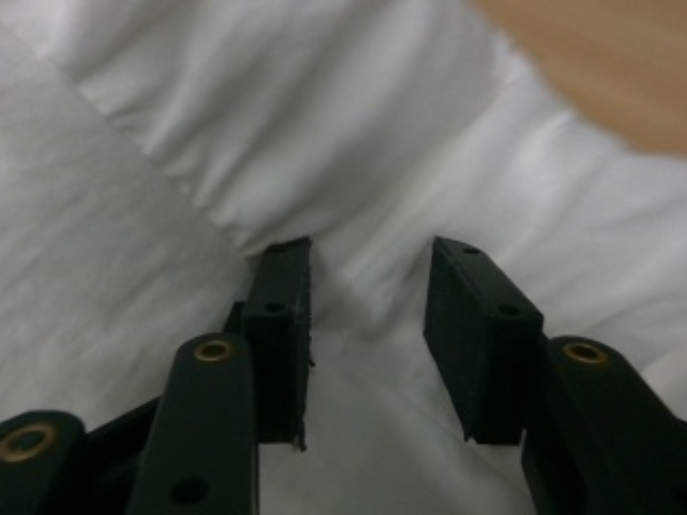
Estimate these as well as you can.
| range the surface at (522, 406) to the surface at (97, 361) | 0.096 metres |
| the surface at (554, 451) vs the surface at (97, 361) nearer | the surface at (554, 451) |
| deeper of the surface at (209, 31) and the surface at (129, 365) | the surface at (209, 31) |
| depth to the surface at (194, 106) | 0.144 metres |
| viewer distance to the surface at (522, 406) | 0.077 metres |
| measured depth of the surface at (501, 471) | 0.091 metres |
